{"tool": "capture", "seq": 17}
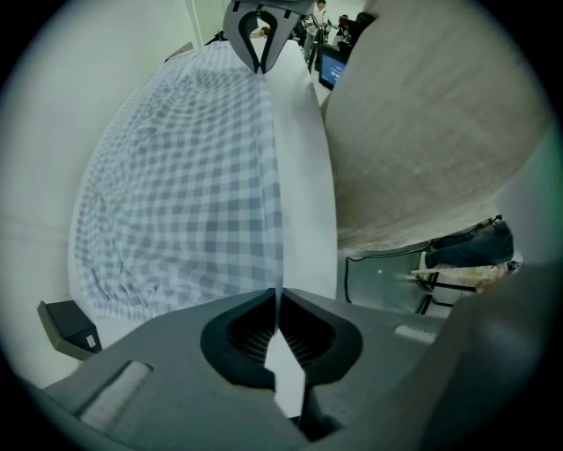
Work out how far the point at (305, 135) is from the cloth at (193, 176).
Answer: 167 mm
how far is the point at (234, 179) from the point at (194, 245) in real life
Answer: 91 mm
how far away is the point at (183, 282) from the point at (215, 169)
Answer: 143 mm
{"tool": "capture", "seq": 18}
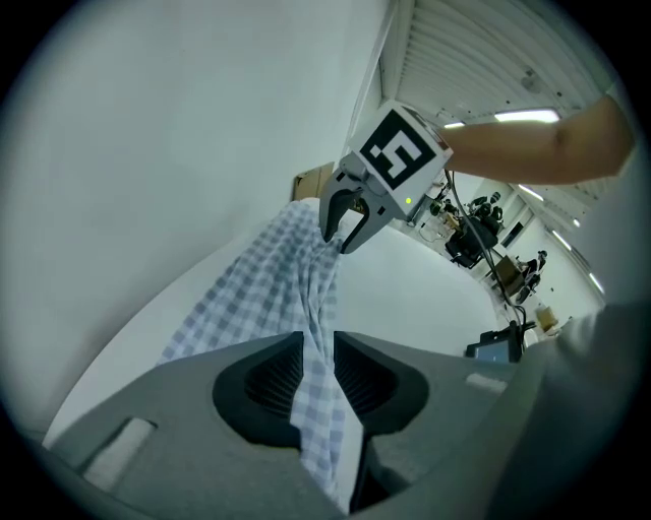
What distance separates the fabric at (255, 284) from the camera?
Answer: 193 mm
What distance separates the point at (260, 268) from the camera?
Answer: 213 mm
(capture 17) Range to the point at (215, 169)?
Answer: 154 mm
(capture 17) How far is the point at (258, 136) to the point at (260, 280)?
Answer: 174 mm
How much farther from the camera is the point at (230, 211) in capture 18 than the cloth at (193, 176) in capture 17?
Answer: 227 mm
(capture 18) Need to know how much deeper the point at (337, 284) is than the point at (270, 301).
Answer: 39 mm
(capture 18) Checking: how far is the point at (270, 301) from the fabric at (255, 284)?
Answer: 33 mm
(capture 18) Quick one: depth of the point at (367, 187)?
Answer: 169 mm
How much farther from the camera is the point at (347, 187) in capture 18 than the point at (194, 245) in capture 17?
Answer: 49 mm
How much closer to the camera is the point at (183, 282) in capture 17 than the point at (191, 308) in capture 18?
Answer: 22 mm
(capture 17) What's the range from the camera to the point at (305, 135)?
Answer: 173 mm
